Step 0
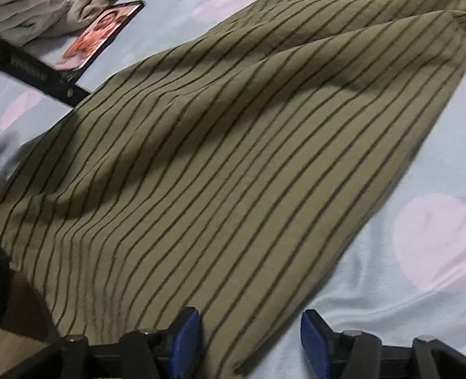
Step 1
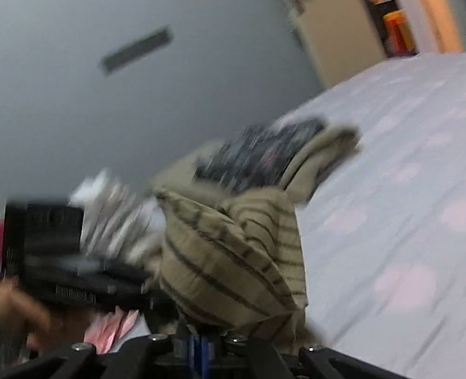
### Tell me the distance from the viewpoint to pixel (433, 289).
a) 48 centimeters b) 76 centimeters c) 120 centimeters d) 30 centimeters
d)

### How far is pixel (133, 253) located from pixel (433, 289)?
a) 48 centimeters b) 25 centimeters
a)

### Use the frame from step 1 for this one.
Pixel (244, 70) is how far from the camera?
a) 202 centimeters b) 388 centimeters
a)

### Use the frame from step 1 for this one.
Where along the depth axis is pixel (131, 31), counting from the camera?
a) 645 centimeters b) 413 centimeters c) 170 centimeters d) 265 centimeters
c)

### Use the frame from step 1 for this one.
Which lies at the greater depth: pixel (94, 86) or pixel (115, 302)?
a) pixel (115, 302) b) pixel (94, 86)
b)

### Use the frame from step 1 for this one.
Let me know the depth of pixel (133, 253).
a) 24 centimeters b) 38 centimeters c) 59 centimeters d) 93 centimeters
c)

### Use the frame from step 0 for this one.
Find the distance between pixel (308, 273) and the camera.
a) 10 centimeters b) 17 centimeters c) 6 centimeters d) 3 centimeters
b)

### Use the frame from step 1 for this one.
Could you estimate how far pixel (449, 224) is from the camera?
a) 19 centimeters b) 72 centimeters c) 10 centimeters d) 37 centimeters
d)

